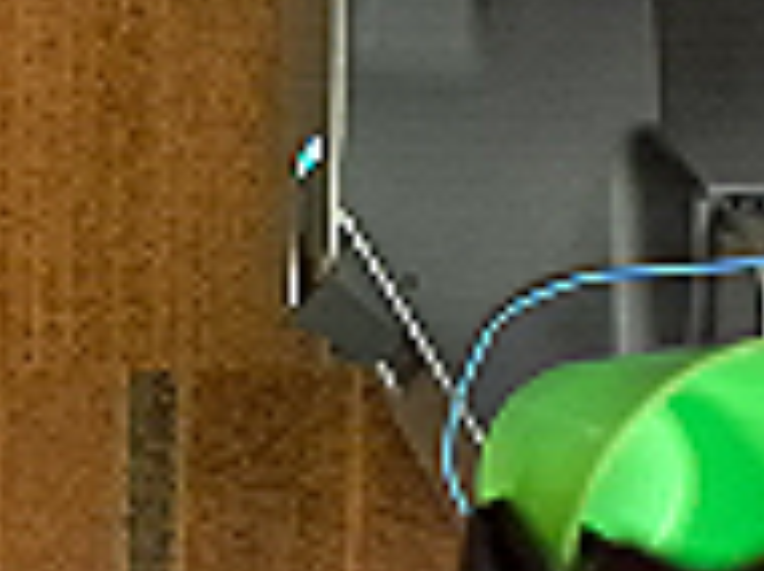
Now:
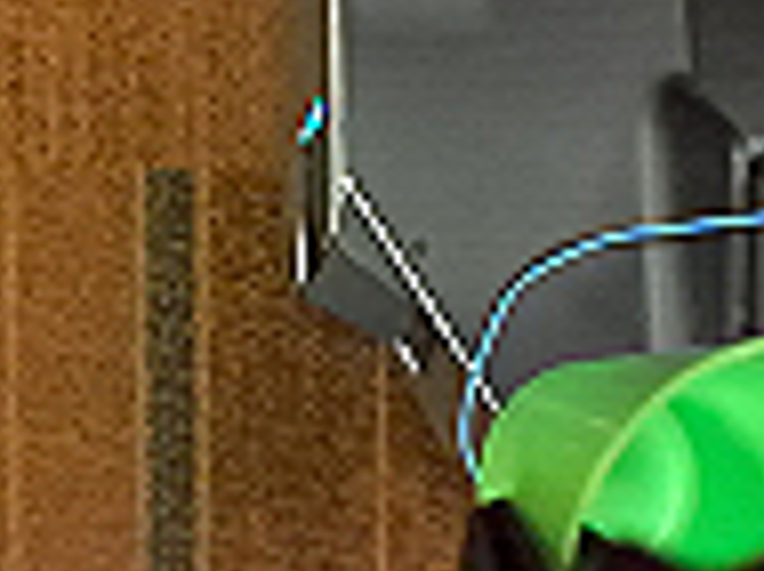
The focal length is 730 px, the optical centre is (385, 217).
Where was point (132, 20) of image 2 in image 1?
[118, 228]
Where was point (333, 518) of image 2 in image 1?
out of view
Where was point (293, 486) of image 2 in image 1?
out of view
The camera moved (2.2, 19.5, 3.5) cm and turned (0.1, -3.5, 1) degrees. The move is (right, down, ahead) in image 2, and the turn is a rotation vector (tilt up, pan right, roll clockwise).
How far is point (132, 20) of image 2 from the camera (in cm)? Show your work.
Match in image 1: (118, 228)
Lens distortion: small
Without the rotation = (118, 228) rotated by (-0.1, 3.5, -1) degrees = (168, 233)
Disparity in y = 233 - 20 = 213 px
Pixels from centre = 233 - 217 = 16 px
Depth = (focal length * move down - pixels from centre * move ahead) / disparity = (730 * 19.5 - 16 * 3.5) / 213 = (14235 - 56) / 213 = 14179 / 213 = 66.6 cm
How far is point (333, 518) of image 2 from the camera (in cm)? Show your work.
Match in image 1: out of view, so can't triangulate
Depth by eye ≈ 70.9 cm
